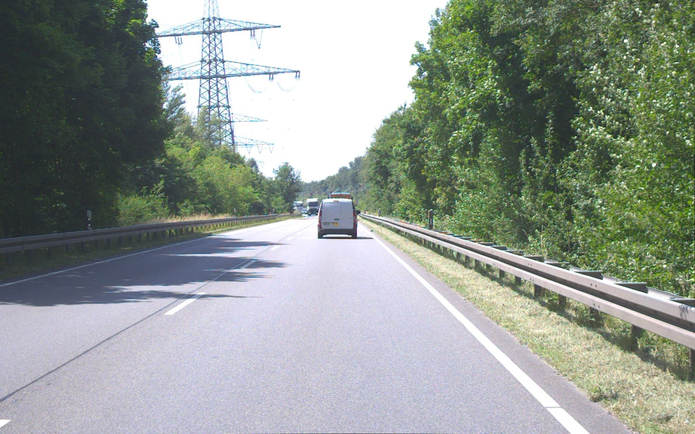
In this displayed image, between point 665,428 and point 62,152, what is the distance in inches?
1428

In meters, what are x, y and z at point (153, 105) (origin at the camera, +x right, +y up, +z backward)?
(-7.10, 3.96, -45.99)

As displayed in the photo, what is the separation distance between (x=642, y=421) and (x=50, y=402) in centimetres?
435

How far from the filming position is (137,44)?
46098 millimetres

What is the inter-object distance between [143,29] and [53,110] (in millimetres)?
10601

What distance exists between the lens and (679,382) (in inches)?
380

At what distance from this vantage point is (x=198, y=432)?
27.1 feet

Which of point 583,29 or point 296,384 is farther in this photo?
point 583,29

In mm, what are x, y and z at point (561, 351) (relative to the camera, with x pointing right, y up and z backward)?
(2153, -1374, -12332)

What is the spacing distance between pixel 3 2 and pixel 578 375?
61.0ft

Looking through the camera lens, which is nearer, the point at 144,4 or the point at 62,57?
the point at 62,57

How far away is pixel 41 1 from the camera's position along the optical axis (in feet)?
94.8

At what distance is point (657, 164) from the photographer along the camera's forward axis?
1727 cm

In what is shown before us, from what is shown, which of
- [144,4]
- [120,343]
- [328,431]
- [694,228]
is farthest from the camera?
[144,4]

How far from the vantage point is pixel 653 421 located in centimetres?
839

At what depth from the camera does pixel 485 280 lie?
74.7ft

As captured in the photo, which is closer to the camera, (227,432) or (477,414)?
(227,432)

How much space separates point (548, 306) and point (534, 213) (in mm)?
21758

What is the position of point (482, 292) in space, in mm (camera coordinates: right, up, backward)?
(2174, -1259, -19648)

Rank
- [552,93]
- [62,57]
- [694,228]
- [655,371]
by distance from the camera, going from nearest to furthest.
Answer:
1. [655,371]
2. [694,228]
3. [62,57]
4. [552,93]

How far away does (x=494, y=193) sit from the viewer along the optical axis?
4623cm

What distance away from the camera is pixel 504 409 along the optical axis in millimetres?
9139

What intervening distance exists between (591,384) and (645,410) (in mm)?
1432
